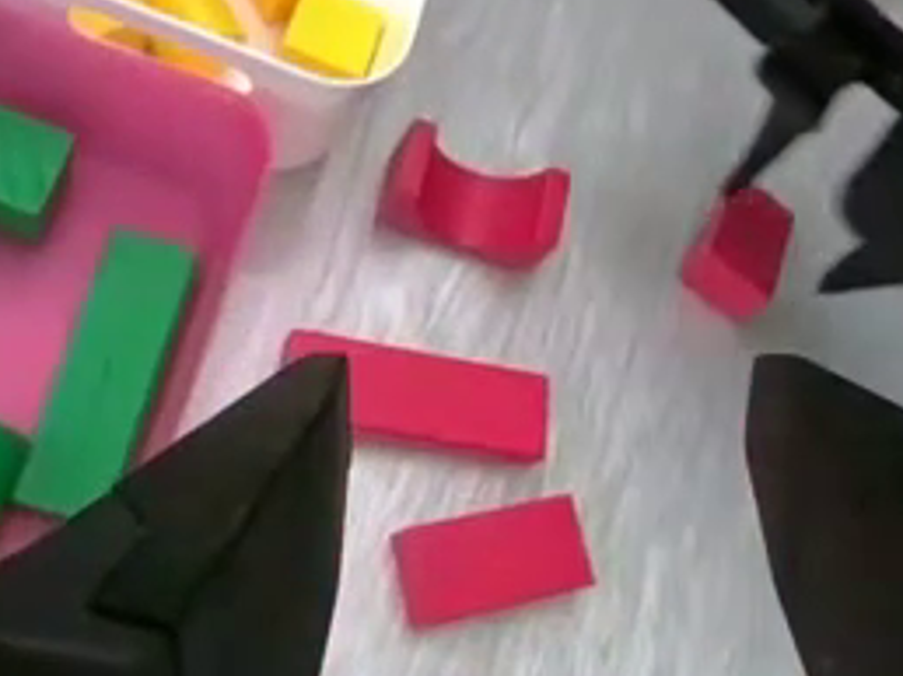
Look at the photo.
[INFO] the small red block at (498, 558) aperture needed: 30 mm
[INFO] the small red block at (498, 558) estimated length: 63 mm
